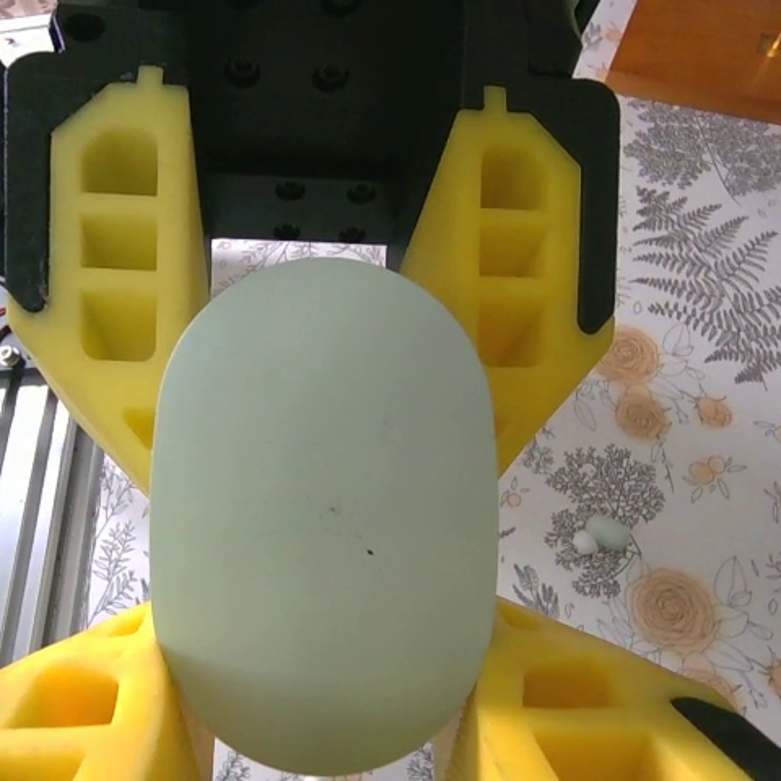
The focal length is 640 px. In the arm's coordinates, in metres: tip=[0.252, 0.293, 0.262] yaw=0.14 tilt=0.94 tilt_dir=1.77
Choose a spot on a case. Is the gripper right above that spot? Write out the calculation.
Case: at (322, 521)
Where the gripper would land: (320, 632)
Offset right in the picture ~ 0.002 m
Offset up in the picture ~ 0.008 m
Picture right, in the arm's axes = (cos(yaw), sin(yaw)) = (cos(0.14), sin(0.14)) = (0.990, 0.140)
Picture up, in the arm's axes = (-sin(yaw), cos(yaw)) = (-0.140, 0.990)
Move = offset right * picture right + offset up * picture up = 0.002 * (0.990, 0.140) + 0.008 * (-0.140, 0.990) = (0.001, 0.008) m
Target = tip + move = (0.252, 0.293) + (0.001, 0.008) = (0.253, 0.301) m
Distance to move = sqrt(0.001**2 + 0.008**2) = 0.008 m
Lined up (within 0.02 m)? 0.008 < 0.02, so yes
